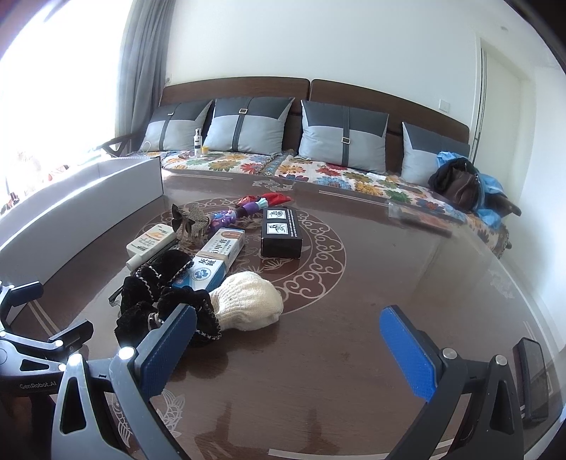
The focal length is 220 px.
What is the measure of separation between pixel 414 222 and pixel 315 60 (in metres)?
1.431

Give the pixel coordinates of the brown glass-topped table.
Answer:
(353, 301)

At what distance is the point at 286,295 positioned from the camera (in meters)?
0.256

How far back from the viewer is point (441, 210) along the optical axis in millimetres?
840

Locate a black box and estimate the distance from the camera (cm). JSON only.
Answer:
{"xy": [281, 232], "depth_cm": 31.1}

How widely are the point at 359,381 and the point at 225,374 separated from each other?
0.407 feet

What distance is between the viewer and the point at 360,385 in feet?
0.530

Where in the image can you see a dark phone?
(534, 379)

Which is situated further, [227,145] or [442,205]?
[227,145]

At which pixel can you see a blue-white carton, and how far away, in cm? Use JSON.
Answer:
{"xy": [215, 258], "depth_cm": 25.8}

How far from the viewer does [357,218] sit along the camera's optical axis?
0.456 meters

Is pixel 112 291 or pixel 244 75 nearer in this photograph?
pixel 112 291

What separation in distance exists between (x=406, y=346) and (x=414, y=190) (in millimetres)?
1209

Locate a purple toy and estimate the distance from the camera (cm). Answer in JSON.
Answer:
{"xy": [226, 218], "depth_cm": 36.0}

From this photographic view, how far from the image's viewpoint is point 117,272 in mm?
243

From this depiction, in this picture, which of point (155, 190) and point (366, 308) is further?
point (155, 190)

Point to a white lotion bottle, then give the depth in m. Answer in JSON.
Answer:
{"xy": [150, 244], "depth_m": 0.282}

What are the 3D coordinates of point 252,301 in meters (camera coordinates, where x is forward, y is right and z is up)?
(0.189, -0.030, -0.052)

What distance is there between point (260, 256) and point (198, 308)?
0.163 metres

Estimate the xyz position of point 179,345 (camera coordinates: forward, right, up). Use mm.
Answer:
(85, -50, -48)

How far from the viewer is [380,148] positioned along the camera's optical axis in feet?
3.889

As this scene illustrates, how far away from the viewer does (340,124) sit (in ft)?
3.794

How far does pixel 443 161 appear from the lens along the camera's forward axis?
1.037m
